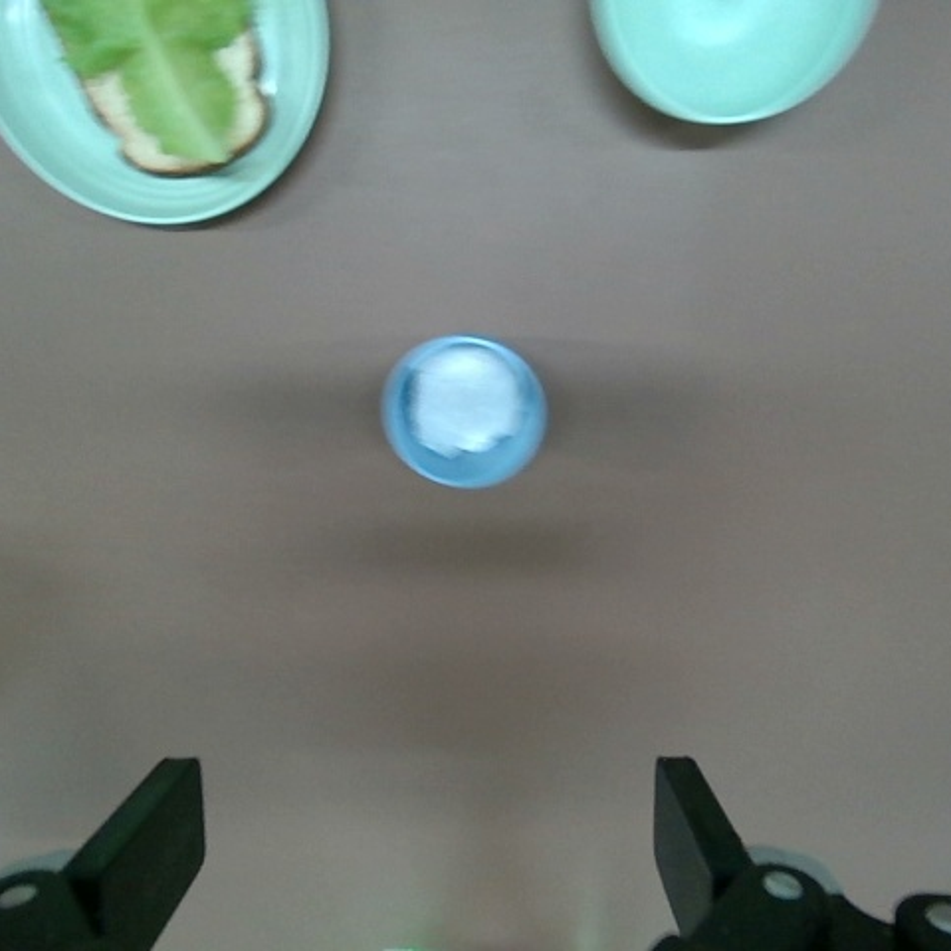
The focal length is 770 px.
(1) Please state the horizontal and vertical adjustment that aligns the gripper's axis with the green plate at column 708, row 60. Report lengths in cm. Just the number. Positive means right and down.
Solution: (14, -27)
